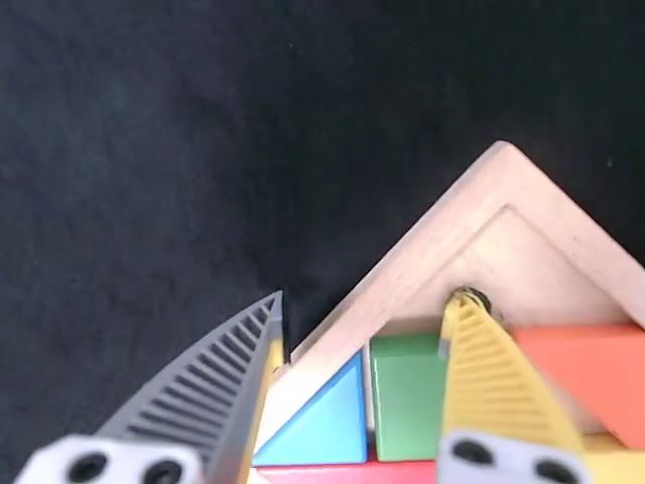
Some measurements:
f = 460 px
Operator: For this image, determine the depth of pixel <629, 441>. Reply in plain English.
Robot: Approximately 4.6 inches.
Operator: how far away is pixel <487, 377> from the camera in this shot
Reply in plain English.
Robot: 3.7 inches from the camera.
Operator: The green square at pixel <403, 389> is how far from the camera? Reply in plain English.
Robot: Approximately 4.6 inches.
Operator: Give me the range from the camera to pixel <495, 213>. Reply in plain English.
Robot: I'd say 4.1 inches.
Operator: Is pixel <407, 158> less than 1.8 inches from the camera? (Y/N)
Robot: N
Operator: Are the camera and pixel <634, 380> separated by more than 2 inches? (Y/N)
Robot: Y
Operator: Is pixel <324, 54> more distant from the camera than 5.2 inches? (Y/N)
Robot: N
Operator: For this image, determine the depth of pixel <257, 85>. Reply in plain English.
Robot: Its depth is about 4.1 inches.
